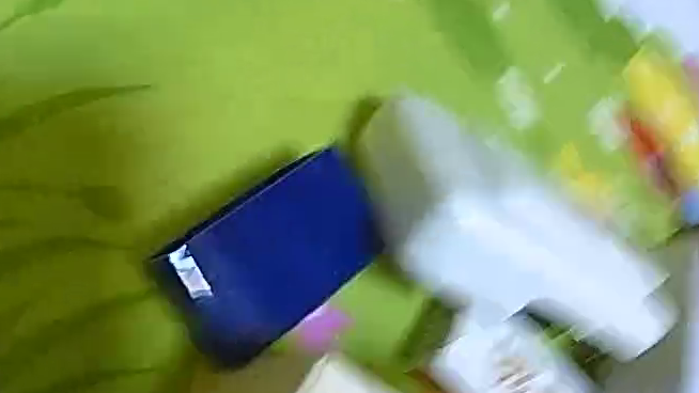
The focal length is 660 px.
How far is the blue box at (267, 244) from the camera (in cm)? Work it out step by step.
Real size ≈ 3.0 cm
Opposite edges: (234, 197), (315, 313)
Size in the image = √((315 - 234)² + (313 - 197)²) = 141 px
Distance from the camera = focal length · real size / size in the image = 660 · 3.0 / 141 = 14.0 cm
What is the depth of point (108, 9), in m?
0.158
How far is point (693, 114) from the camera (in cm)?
28.1
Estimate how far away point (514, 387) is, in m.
0.170
